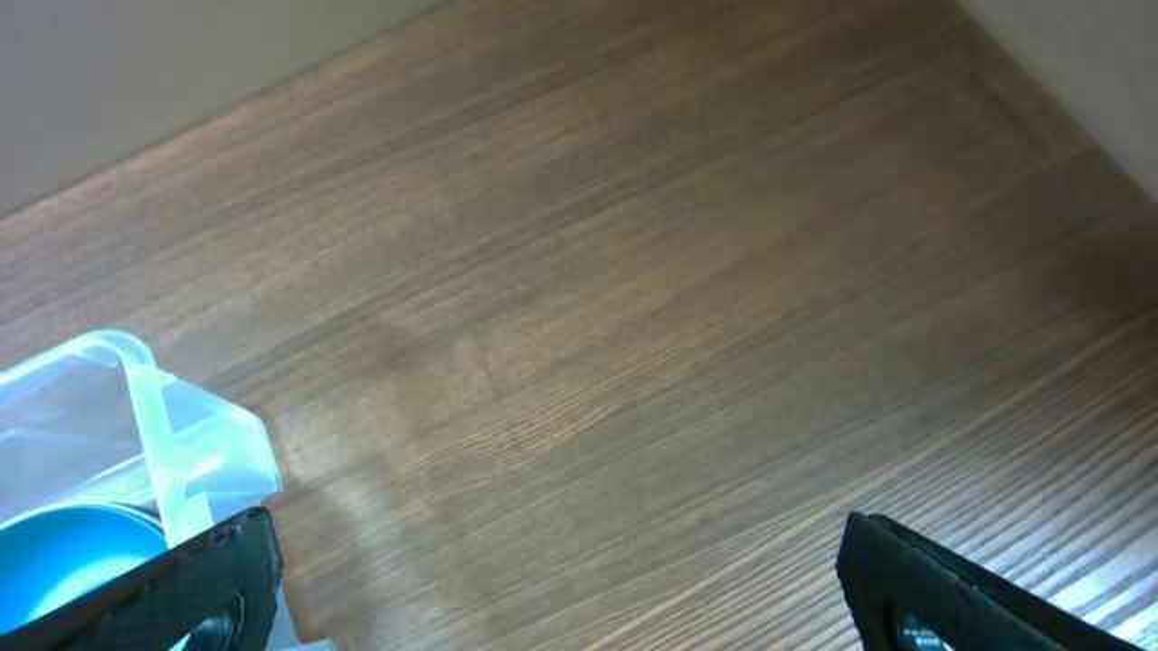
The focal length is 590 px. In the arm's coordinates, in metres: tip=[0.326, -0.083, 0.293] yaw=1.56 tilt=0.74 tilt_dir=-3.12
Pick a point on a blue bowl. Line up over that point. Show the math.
Blue bowl: pixel (69, 545)
Going straight down, the gripper lands at: (590, 517)
Offset right in the image ~ -0.316 m
Offset up in the image ~ -0.018 m
Image right, in the arm's axes = (cos(yaw), sin(yaw)) = (cos(1.56), sin(1.56)) = (0.011, 1.000)
Image up, in the arm's axes = (-sin(yaw), cos(yaw)) = (-1.000, 0.011)
Move = offset right * image right + offset up * image up = -0.316 * (0.011, 1.000) + (-0.018) * (-1.000, 0.011) = (0.015, -0.316) m
Goal = tip + move = (0.326, -0.083) + (0.015, -0.316) = (0.341, -0.399) m
Length of the move = sqrt(0.015**2 + (-0.316)**2) = 0.316 m
Already lined up (within 0.02 m)? 0.316 >= 0.02, so no
